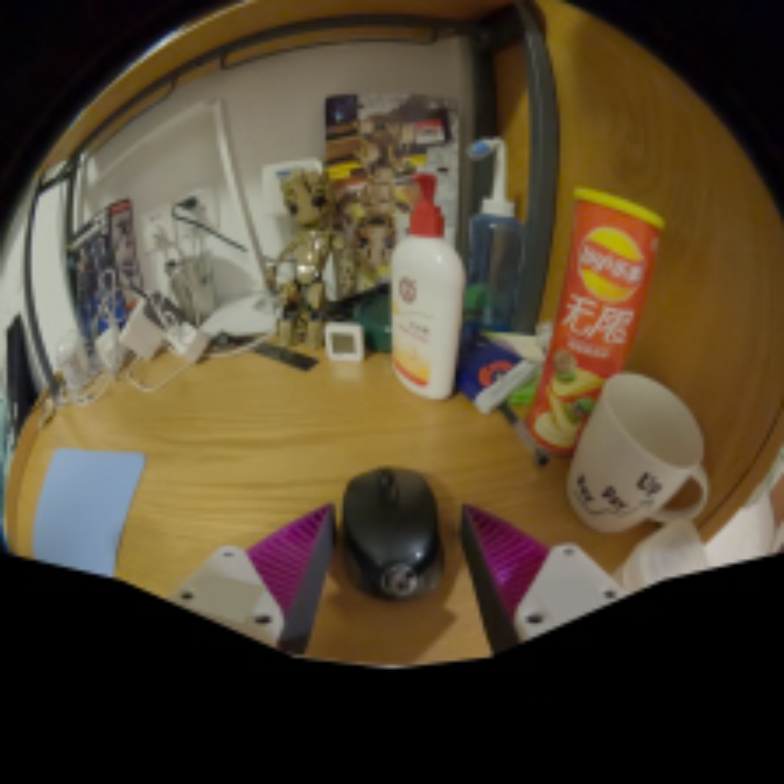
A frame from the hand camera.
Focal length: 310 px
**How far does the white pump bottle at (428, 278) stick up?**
178mm

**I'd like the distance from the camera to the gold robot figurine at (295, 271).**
386mm

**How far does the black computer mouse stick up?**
41mm

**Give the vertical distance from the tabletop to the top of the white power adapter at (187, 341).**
42mm

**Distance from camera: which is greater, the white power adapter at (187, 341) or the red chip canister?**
The white power adapter

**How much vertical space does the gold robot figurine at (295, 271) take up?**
210mm

